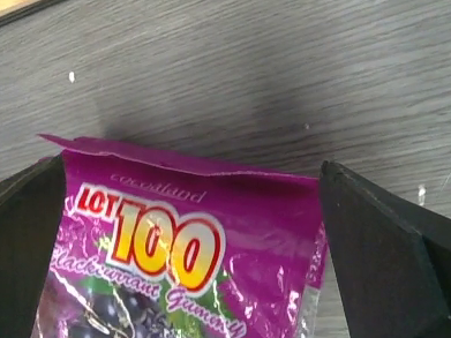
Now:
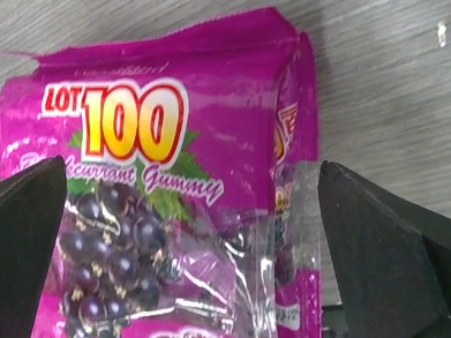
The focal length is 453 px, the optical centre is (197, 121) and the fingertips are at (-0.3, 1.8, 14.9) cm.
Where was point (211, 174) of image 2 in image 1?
[237, 315]
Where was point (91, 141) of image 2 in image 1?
[119, 248]
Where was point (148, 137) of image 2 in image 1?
[179, 264]
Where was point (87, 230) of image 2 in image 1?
[98, 328]
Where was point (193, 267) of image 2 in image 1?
out of view
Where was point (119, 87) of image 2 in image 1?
[157, 208]
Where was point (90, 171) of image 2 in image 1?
[113, 274]
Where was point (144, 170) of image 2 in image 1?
[169, 290]
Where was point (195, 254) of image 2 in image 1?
out of view
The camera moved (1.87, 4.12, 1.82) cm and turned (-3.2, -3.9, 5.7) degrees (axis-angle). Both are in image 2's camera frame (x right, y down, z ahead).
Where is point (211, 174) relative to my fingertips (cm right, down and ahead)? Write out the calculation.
Match in image 1: (237, 315)
Lens distortion: small
Corrected for the turn = (237, 315) rotated by (3.2, 3.9, -5.7) degrees = (285, 281)
Disparity in y = 281 - 174 = 107 px
Pixels from centre = 281 - 121 = 160 px
Depth = (focal length × move down - pixels from centre × move ahead) / disparity = (453 × 4.12 - 160 × 1.82) / 107 = (1866.36 - 291.2) / 107 = 1575.16 / 107 = 14.7 cm
Right of the camera = (x - centre x) × depth / focal length = (211 - 197) × 14.7 / 453 = 0.5 cm
Down from the camera = (y - centre y) × depth / focal length = (174 - 121) × 14.7 / 453 = 1.7 cm
From the fingertips = (right, down, depth) - fingertips = (0.5, 1.7, 14.7) - (-0.3, 1.8, 14.9) = (0.8, -0.1, -0.2) cm
Would closing now pinch that exact spot? yes
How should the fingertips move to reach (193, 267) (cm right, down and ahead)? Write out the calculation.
Match in image 1: out of view, so can't triangulate
Estimated depth ≈ 15.6 cm
Right of the camera = (x - centre x) × depth / focal length = (193 - 197) × 15.6 / 453 = -0.1 cm
Down from the camera = (y - centre y) × depth / focal length = (267 - 121) × 15.6 / 453 = 5.0 cm
From the fingertips = (right, down, depth) - fingertips = (-0.1, 5.0, 15.6) - (-0.3, 1.8, 14.9) = (0.2, 3.2, 0.7) cm
Would closing now pinch that exact spot? no
